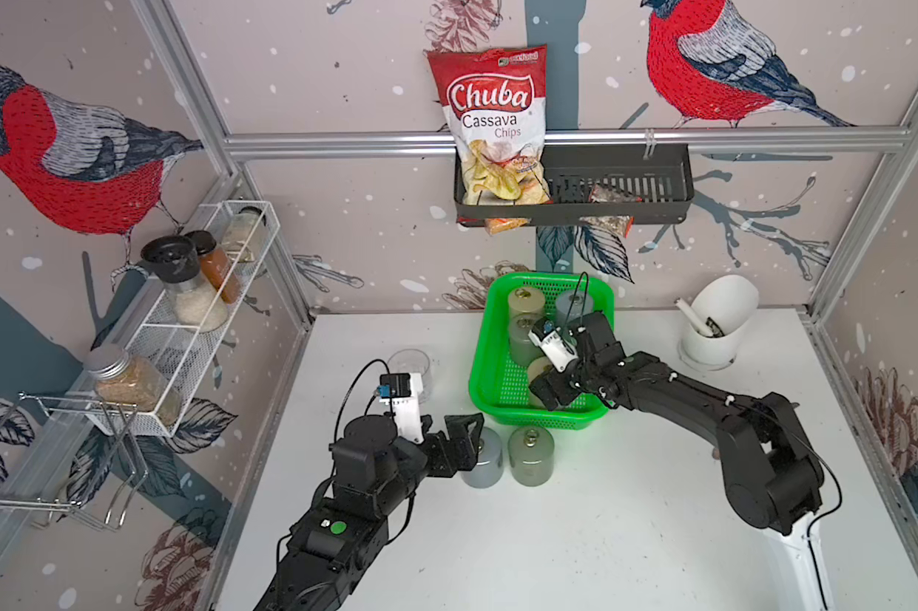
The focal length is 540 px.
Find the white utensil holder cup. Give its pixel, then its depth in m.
(726, 304), 1.069 m
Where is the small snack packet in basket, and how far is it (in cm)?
(599, 192), 93.3 cm
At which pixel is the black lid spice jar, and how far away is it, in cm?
(173, 259), 69.1 cm
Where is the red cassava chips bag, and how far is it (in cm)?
(498, 110), 83.1 cm
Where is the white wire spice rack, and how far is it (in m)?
(182, 306), 0.746 m
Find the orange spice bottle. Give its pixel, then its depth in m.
(215, 267), 0.764 m
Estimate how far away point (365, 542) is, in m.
0.549
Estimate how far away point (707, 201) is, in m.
1.092
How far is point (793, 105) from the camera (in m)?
0.939
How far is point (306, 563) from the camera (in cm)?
52.6
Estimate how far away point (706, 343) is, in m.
1.076
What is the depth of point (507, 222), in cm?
90.6
